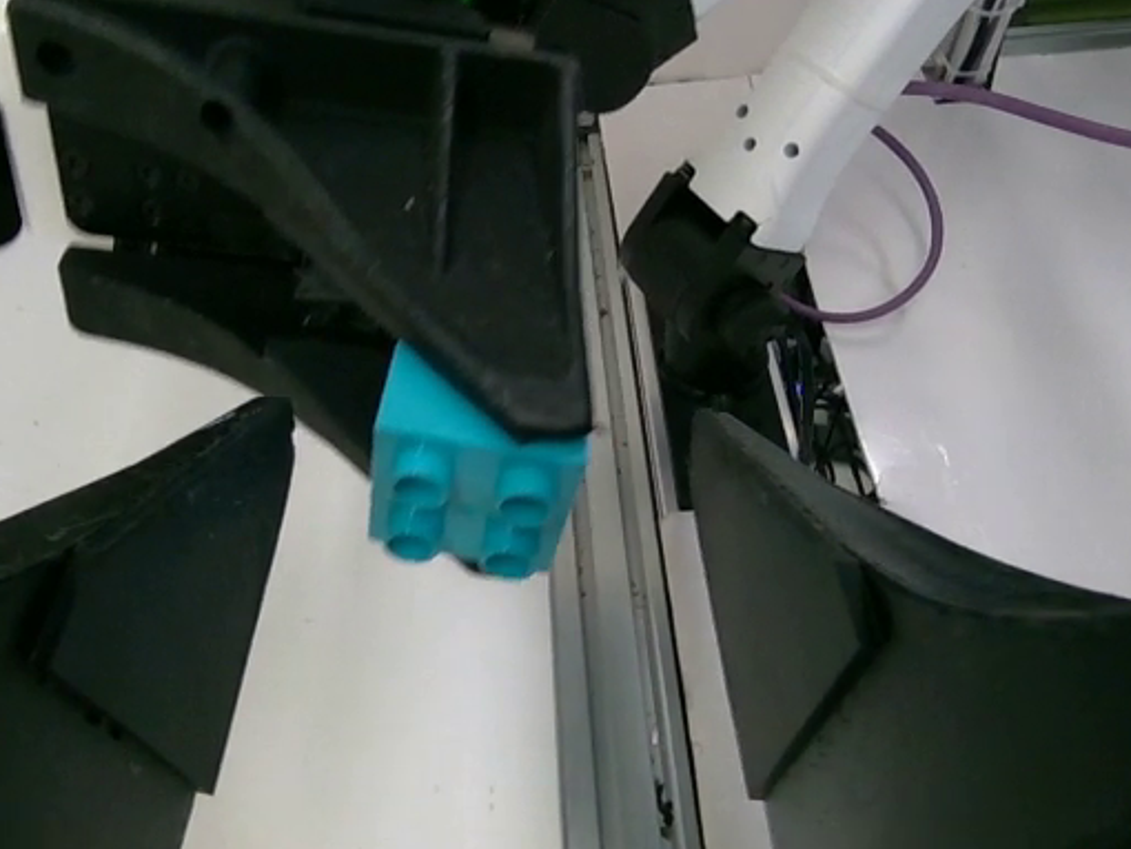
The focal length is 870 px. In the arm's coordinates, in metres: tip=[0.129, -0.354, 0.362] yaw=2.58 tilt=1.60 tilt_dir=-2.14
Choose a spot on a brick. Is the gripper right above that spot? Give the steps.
Brick: at (477, 473)
Where the gripper would land: (485, 428)
Error right in the image ≈ 0.001 m
Error up in the image ≈ -0.017 m
Image right, in the arm's axes = (cos(yaw), sin(yaw)) = (cos(2.58), sin(2.58)) = (-0.846, 0.533)
Image up, in the arm's axes = (-sin(yaw), cos(yaw)) = (-0.533, -0.846)
Move = error right × image right + error up × image up = 0.001 × (-0.846, 0.533) + (-0.017) × (-0.533, -0.846) = (0.008, 0.015) m
Target = tip + move = (0.129, -0.354) + (0.008, 0.015) = (0.137, -0.339) m
Length of the move = √(0.008² + 0.015²) = 0.017 m
Lined up (within 0.02 m)? 0.017 < 0.02, so yes
